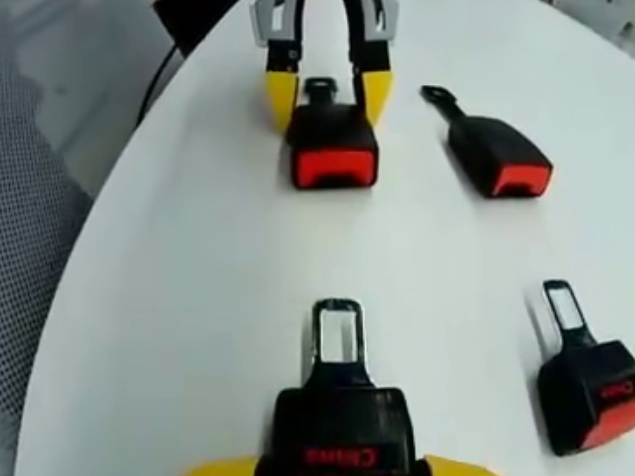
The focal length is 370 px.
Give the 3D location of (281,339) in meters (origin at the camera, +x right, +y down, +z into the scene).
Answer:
(-0.016, 0.045, 0.161)

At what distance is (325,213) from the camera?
21.3 centimetres

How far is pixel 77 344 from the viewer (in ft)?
0.506

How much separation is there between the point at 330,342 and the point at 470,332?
6.9 cm

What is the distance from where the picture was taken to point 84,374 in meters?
0.144

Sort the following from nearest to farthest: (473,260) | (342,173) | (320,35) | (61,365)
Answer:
(61,365) → (473,260) → (342,173) → (320,35)

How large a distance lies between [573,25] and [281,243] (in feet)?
4.358

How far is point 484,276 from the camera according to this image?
0.610 feet

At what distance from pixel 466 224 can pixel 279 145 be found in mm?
137

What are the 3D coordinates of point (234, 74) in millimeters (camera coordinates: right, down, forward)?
(-84, -169, 347)

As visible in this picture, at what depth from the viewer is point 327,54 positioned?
0.383 meters

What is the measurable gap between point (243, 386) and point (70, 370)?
91mm

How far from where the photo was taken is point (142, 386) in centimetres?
14.3

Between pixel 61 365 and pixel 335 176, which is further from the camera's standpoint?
pixel 335 176

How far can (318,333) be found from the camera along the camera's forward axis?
15.4 centimetres

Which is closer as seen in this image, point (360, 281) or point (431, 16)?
point (360, 281)

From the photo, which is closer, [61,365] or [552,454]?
[552,454]

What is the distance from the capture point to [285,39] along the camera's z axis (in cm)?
22.2

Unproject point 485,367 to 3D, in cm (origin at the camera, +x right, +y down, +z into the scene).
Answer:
(7.8, 5.8, 15.1)

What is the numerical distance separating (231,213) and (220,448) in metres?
0.130

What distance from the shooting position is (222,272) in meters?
0.184

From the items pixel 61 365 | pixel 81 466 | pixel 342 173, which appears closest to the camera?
pixel 81 466

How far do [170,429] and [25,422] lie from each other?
0.085 meters
